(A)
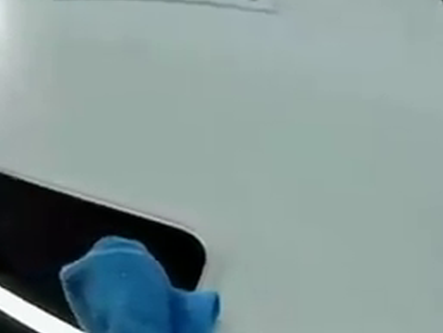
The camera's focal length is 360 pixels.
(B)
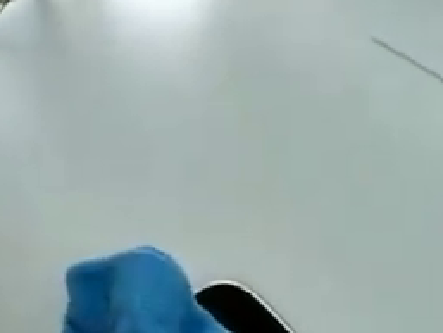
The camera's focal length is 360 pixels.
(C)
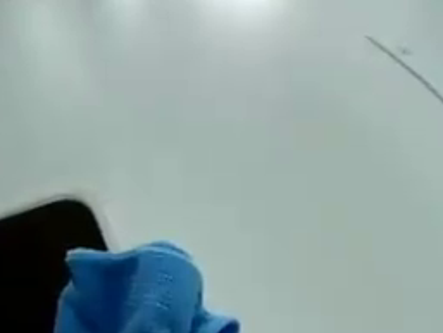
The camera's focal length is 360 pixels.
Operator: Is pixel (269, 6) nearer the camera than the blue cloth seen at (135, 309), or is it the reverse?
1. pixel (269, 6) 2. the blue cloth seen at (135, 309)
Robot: 2
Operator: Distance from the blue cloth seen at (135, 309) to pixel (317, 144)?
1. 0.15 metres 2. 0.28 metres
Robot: 1
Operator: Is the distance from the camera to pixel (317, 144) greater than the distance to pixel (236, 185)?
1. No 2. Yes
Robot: 2
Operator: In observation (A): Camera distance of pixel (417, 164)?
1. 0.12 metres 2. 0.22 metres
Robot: 2
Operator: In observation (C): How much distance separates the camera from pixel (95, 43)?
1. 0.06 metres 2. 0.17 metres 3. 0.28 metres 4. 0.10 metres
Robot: 3
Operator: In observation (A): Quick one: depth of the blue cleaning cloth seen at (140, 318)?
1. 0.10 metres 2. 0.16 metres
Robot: 1
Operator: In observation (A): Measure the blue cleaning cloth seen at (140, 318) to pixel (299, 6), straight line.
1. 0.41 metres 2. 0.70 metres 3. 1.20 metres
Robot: 1
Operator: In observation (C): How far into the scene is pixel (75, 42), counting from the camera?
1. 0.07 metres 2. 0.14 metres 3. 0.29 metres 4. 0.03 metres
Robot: 3
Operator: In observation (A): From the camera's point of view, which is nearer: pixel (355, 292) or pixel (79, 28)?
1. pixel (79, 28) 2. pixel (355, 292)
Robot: 2
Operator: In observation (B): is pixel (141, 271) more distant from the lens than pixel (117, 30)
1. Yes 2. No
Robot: 2
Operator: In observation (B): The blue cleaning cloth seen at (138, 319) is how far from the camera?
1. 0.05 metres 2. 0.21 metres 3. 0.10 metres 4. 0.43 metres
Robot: 3
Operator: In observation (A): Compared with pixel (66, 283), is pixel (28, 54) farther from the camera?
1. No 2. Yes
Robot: 2
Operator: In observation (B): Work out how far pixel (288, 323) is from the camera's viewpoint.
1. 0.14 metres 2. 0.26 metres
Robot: 1
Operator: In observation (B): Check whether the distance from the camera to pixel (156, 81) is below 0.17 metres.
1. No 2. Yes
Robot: 1
